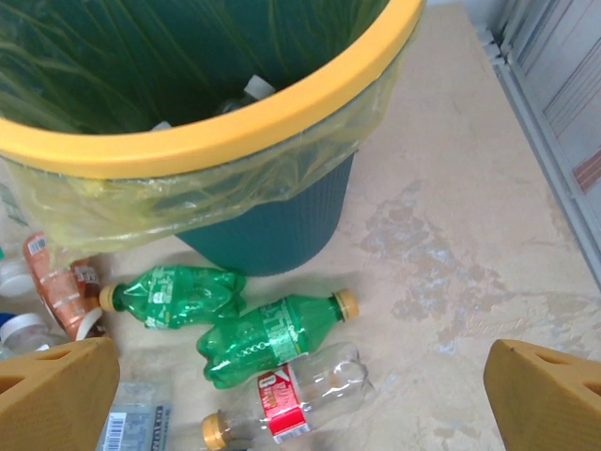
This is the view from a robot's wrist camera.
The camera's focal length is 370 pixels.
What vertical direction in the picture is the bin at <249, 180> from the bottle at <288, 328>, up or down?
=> up
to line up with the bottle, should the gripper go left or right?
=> left
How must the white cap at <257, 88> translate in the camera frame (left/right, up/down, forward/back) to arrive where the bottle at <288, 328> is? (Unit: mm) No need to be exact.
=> 35 right, 244 down, 61 back
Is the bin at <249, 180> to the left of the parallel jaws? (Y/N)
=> Y
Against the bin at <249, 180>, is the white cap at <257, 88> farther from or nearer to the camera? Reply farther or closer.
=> farther
